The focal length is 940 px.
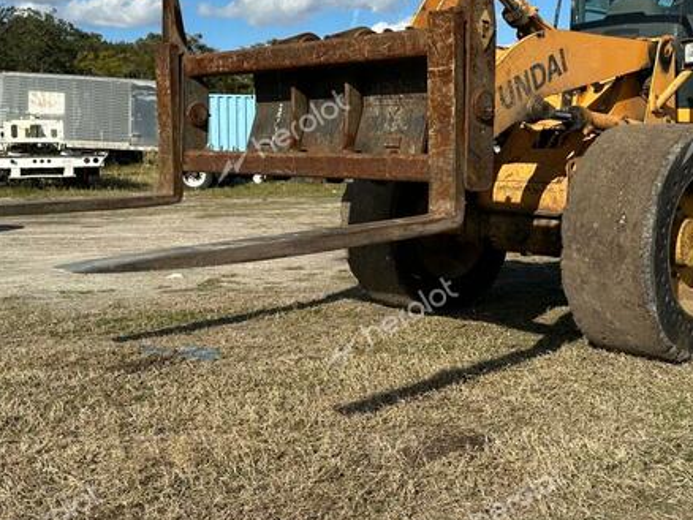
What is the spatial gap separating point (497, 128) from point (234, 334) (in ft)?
7.64

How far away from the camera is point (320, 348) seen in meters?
5.80

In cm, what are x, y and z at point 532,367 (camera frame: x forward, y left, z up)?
(522, -104, -60)

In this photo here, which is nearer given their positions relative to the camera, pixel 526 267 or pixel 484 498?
pixel 484 498

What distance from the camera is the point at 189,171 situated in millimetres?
5649

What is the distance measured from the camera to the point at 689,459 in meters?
3.83

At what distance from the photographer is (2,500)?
3.57 metres

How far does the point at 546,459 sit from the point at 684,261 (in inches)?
80.2

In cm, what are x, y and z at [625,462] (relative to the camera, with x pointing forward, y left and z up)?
(380, -113, -82)

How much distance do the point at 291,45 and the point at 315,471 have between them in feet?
7.55

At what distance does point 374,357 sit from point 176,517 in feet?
7.49

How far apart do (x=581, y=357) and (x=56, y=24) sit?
64945mm

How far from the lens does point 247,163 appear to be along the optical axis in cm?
518

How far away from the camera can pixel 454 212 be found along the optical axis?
421 centimetres

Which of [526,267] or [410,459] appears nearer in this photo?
[410,459]

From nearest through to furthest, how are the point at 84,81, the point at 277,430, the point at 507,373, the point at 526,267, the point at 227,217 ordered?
1. the point at 277,430
2. the point at 507,373
3. the point at 526,267
4. the point at 227,217
5. the point at 84,81

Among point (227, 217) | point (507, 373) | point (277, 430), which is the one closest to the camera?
point (277, 430)

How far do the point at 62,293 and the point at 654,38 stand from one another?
521cm

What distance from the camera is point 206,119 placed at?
18.2ft

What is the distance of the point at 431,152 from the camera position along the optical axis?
429cm

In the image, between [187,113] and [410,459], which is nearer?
[410,459]

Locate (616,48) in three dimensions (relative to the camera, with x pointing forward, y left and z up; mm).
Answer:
(5654, -1667, 1309)

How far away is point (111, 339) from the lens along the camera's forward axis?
6160 millimetres
